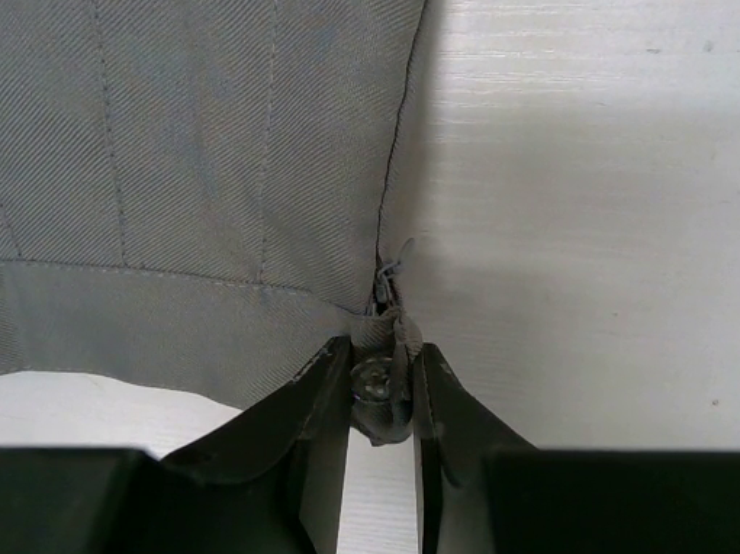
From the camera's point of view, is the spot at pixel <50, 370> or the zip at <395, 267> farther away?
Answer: The spot at pixel <50, 370>
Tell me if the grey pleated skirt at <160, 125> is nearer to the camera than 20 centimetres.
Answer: Yes
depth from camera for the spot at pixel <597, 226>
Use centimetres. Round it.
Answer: 15 centimetres
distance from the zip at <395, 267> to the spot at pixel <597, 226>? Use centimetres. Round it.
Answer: 6 centimetres
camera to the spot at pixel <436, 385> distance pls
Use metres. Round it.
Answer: 0.11 metres
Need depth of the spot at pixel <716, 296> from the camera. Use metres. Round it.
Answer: 0.15 metres
